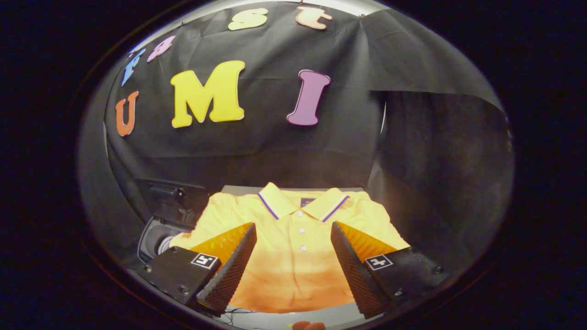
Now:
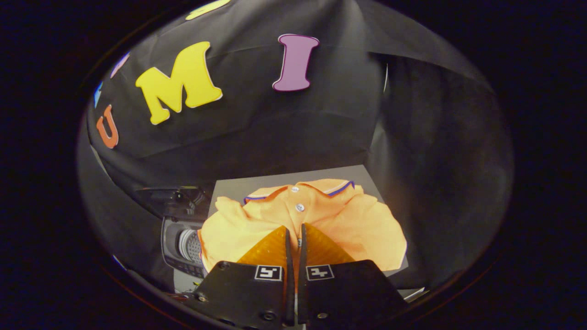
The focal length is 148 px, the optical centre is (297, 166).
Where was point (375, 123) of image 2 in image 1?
[372, 160]
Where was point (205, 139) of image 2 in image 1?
[215, 155]
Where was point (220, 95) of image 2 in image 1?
[241, 116]
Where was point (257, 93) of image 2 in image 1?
[273, 122]
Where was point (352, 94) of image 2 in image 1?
[354, 132]
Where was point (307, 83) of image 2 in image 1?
[316, 120]
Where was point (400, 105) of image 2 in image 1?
[395, 140]
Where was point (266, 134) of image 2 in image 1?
[273, 162]
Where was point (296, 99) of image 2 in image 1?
[304, 133]
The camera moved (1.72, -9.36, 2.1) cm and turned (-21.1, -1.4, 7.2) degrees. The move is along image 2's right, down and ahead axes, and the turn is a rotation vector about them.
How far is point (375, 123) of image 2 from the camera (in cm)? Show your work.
Same point in image 1: (372, 160)
Lens distortion: too large to triangulate
Depth ≈ 55.6 cm
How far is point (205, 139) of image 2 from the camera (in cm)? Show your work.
Same point in image 1: (215, 155)
Lens distortion: too large to triangulate
Depth ≈ 54.2 cm
